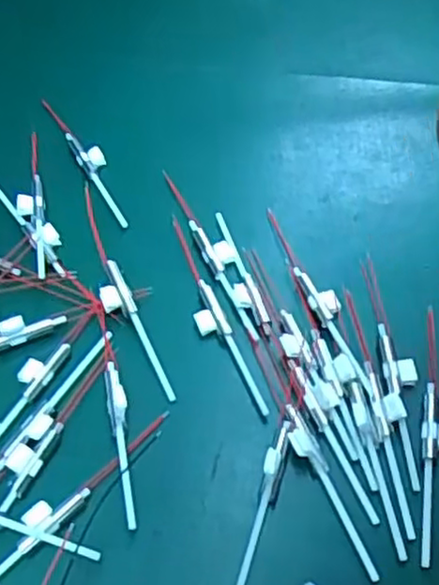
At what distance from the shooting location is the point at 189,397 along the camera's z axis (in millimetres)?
237

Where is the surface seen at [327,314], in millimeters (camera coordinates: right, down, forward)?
(39, 8, 251)

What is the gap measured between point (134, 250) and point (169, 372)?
57mm

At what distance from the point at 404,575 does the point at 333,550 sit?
0.021 metres

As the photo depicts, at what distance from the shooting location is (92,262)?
0.265m

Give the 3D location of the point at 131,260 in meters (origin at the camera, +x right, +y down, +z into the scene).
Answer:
(-0.034, -0.012, 0.272)

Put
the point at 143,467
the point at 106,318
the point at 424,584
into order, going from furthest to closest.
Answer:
the point at 106,318, the point at 143,467, the point at 424,584

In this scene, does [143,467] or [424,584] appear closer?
[424,584]

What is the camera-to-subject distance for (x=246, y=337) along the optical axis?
24.9cm

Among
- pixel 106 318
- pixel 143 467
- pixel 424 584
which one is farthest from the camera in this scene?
pixel 106 318

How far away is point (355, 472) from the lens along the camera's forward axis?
21.9 cm

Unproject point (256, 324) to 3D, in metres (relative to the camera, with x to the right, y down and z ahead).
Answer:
(0.013, 0.012, 0.252)

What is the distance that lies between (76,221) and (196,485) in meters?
0.117

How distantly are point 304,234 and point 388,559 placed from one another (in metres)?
0.126

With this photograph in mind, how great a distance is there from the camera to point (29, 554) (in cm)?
20.5

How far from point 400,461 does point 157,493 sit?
77mm

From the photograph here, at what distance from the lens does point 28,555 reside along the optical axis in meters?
0.205

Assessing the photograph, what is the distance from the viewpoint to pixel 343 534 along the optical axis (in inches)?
8.23

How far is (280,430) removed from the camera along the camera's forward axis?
0.224m

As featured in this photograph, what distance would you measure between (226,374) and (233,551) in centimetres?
6.0

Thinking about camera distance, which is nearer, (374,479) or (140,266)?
(374,479)

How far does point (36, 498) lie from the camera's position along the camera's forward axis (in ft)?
0.708
